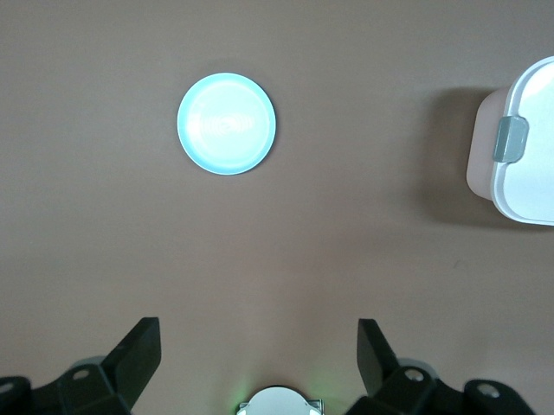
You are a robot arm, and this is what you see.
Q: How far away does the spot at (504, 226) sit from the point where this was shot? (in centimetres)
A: 65.5 cm
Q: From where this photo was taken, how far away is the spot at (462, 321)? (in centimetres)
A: 69.6 cm
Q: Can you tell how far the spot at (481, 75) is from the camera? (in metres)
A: 0.607 m
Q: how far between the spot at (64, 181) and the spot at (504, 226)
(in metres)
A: 0.883 m
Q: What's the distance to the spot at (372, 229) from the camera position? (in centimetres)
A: 66.8 cm
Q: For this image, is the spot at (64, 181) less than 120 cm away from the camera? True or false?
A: true
